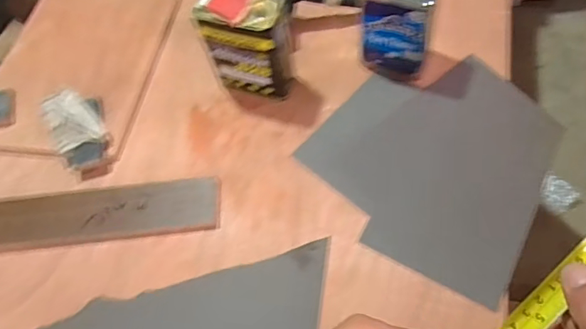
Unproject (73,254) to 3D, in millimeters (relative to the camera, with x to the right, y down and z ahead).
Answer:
(-414, 169, 1015)

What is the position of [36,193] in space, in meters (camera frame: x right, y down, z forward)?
(-0.509, 0.056, 1.065)

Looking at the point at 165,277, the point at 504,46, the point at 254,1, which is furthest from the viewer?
the point at 504,46

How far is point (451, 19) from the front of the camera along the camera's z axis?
1143 mm

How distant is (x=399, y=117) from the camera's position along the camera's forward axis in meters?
1.081

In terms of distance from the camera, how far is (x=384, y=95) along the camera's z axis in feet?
3.598

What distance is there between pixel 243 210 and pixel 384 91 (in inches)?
16.00

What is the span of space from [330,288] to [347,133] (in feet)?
1.107

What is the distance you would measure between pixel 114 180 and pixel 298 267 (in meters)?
0.429

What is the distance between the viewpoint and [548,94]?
1536mm

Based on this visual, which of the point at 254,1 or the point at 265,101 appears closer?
the point at 254,1

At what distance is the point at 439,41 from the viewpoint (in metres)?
1.127

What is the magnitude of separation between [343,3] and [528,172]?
55.6 cm

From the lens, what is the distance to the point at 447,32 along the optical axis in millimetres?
1134

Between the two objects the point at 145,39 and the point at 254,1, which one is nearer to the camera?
the point at 254,1

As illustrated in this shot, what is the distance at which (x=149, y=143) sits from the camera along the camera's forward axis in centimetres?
110.3

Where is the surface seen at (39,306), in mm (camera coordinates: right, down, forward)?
(-461, 259, 997)

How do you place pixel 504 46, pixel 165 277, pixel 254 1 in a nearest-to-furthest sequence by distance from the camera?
pixel 254 1
pixel 165 277
pixel 504 46

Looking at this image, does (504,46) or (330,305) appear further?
(504,46)

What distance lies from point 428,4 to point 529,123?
333 mm

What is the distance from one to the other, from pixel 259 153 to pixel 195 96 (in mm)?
211

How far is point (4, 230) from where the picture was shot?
3.422 feet

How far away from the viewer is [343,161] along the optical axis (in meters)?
1.075
